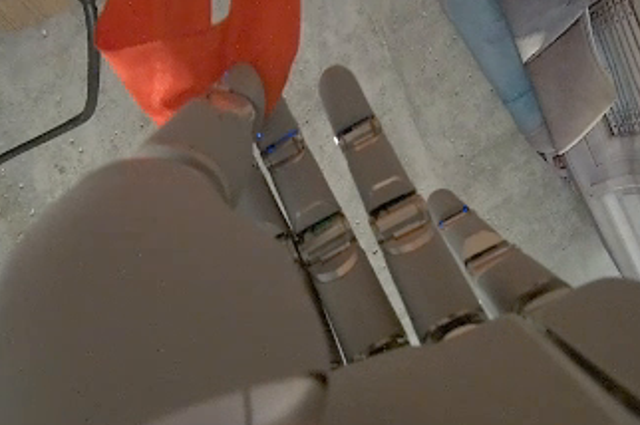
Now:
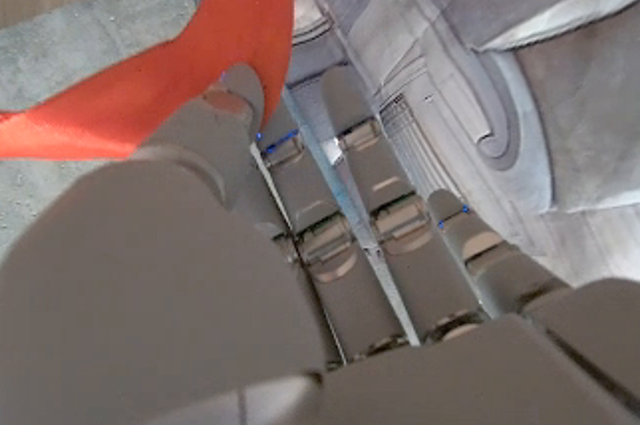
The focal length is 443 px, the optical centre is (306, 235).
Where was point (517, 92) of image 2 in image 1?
out of view
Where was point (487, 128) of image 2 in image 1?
out of view
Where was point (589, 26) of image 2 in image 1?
out of view
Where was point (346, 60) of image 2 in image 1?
out of view
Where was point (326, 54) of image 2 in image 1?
out of view
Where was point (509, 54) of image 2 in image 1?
out of view
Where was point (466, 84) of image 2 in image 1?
out of view
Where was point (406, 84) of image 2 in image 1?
out of view
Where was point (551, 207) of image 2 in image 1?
out of view
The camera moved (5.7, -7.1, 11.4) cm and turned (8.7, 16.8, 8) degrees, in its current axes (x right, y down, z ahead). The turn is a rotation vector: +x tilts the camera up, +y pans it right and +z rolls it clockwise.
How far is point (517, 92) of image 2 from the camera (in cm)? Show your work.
Same point in image 1: out of view, so can't triangulate
Depth by eye ≈ 45.8 cm
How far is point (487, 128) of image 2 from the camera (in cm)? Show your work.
Same point in image 1: out of view, so can't triangulate
Depth by eye ≈ 50.7 cm
